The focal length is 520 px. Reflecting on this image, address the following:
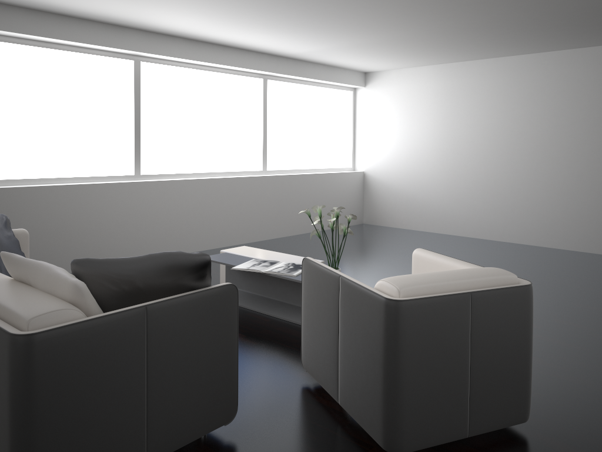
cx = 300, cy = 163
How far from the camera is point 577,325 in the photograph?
3685 mm

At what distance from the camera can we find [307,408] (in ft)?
8.13

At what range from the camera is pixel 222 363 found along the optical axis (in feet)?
7.22

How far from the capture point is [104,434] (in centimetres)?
180

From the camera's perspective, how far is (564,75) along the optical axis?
648 cm

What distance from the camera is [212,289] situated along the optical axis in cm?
216

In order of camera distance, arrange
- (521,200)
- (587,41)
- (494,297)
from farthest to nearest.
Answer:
(521,200)
(587,41)
(494,297)

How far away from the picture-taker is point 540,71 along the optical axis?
6670mm

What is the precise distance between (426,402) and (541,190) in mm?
5353

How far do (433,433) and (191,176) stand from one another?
4.76m

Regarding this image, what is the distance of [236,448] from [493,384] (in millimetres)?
1109

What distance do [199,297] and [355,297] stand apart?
0.67m

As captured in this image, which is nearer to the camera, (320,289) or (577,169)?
(320,289)

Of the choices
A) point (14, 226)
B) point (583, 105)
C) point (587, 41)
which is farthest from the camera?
point (583, 105)

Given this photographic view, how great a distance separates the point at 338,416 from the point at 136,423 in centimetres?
96

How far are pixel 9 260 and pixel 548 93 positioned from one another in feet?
21.0

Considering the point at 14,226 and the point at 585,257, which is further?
the point at 585,257

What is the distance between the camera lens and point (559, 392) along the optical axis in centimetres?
267

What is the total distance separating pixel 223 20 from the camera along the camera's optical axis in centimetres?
514

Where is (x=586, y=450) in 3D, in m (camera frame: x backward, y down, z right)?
(-2.15, 1.19, 1.19)

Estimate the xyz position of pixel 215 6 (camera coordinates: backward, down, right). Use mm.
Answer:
(-4603, -1400, -761)

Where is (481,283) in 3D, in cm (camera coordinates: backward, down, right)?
(-222, 51, 77)

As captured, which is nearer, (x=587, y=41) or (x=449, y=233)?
(x=587, y=41)
